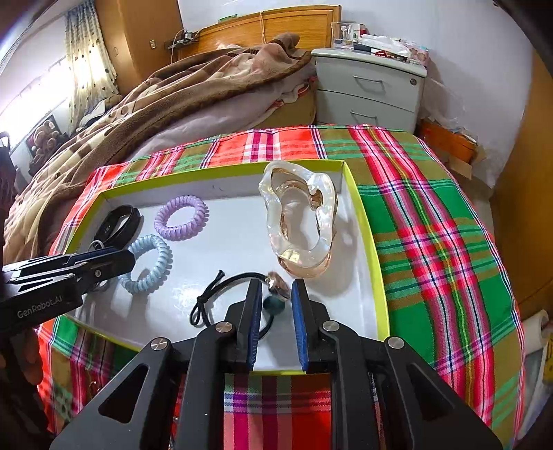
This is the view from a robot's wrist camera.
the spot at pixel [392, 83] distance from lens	48.5 cm
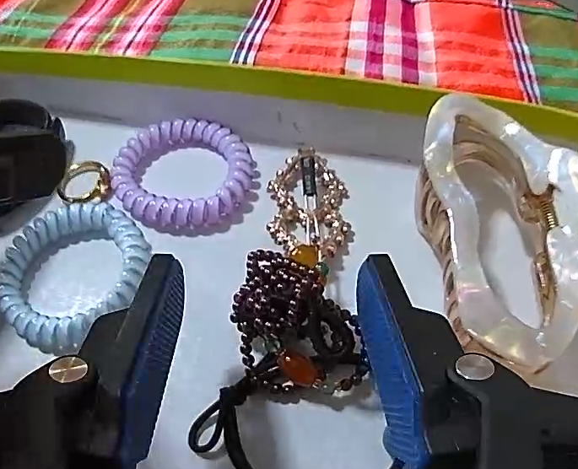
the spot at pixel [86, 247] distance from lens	17.2 cm
